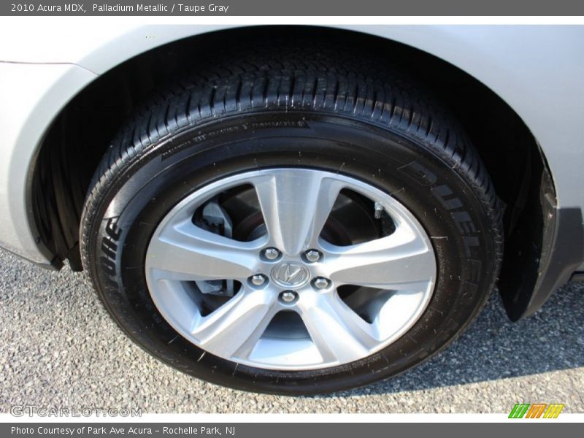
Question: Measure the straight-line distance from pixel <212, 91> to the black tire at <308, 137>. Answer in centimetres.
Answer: 17

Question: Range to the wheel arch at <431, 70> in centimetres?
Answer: 148

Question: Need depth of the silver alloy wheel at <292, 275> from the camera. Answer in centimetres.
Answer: 149

